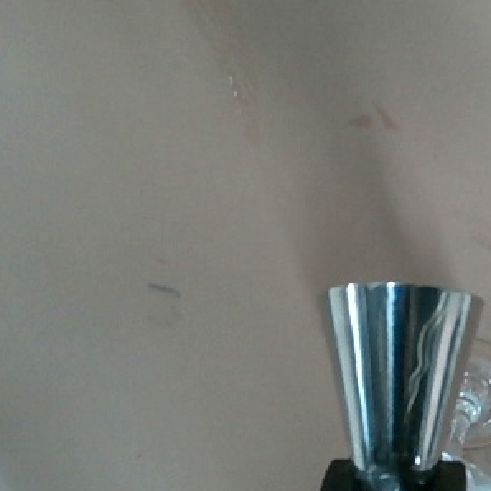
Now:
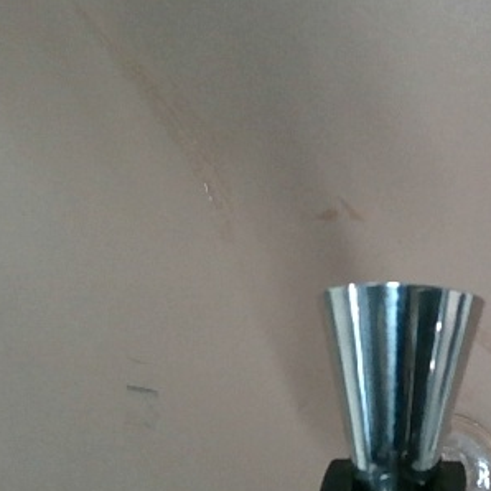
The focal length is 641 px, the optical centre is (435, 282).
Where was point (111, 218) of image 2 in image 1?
[131, 108]
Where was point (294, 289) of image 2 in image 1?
[321, 198]
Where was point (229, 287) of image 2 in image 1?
[254, 191]
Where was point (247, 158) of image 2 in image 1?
[276, 52]
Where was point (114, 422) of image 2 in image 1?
[136, 319]
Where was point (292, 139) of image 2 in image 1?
[326, 32]
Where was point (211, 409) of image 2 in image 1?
[233, 314]
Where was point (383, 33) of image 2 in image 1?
out of view
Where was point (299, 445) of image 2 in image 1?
[319, 357]
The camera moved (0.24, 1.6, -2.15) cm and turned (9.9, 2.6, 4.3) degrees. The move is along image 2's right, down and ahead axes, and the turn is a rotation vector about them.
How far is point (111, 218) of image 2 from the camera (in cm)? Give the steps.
In image 1: (131, 108)
Lens distortion: small
Corrected for the turn = (131, 108) rotated by (-9.9, -2.6, -4.3) degrees = (96, 244)
Shift in y = 244 - 218 = 26 px
Pixels from centre = 244 - 282 = -38 px
Depth = (focal length * move down - pixels from centre * move ahead) / shift = (641 * 1.6 - (-38) * (-2.15)) / 26 = (1025.6 - 81.7) / 26 = 943.9 / 26 = 36.3 cm
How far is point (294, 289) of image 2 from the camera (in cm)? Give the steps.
In image 1: (321, 198)
Lens distortion: small
Corrected for the turn = (321, 198) rotated by (-9.9, -2.6, -4.3) degrees = (290, 319)
Shift in y = 319 - 289 = 30 px
Pixels from centre = 319 - 282 = 37 px
Depth = (focal length * move down - pixels from centre * move ahead) / shift = (641 * 1.6 - 37 * (-2.15)) / 30 = (1025.6 - (-79.55)) / 30 = 1105.15 / 30 = 36.8 cm
